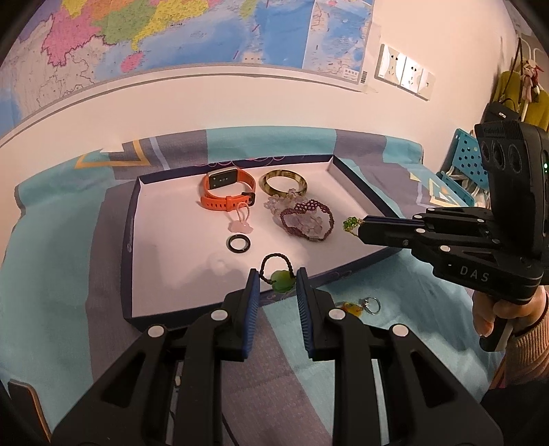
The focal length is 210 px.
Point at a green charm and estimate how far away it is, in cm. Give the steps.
Location: (283, 282)
Opposite edges: (281, 270), (286, 292)
Span in pixels = √((286 − 281)² + (292 − 270)²) = 23 px
Real span ≈ 1.4 cm
Distance = focal length × real span / span in pixels = 210 × 1.4 / 23 = 12.8 cm
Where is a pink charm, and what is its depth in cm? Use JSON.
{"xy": [241, 226], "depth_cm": 21.7}
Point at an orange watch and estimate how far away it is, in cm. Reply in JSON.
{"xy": [229, 175], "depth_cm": 26.6}
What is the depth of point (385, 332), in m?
0.07
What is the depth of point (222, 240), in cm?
21.0
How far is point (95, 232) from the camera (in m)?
0.18
